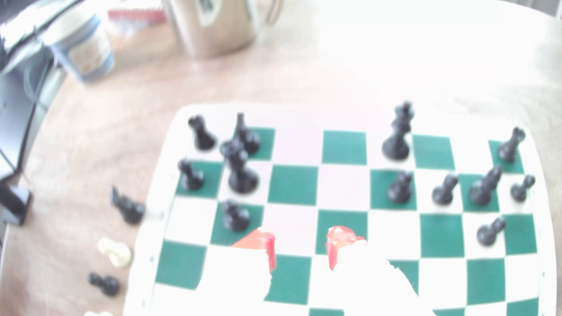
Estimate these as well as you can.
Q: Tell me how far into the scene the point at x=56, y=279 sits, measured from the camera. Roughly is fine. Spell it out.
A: Two hundred thirty-two millimetres
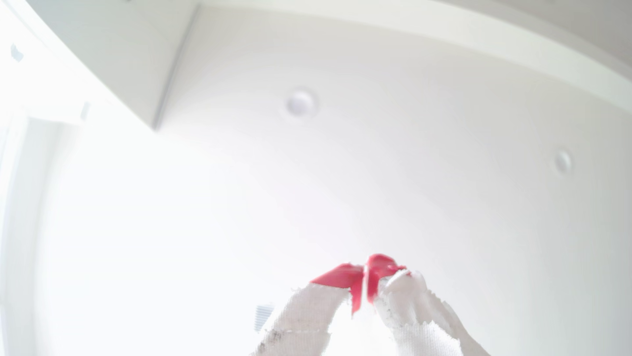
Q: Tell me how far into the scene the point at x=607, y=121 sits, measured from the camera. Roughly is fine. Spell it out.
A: Four hundred ninety-two millimetres
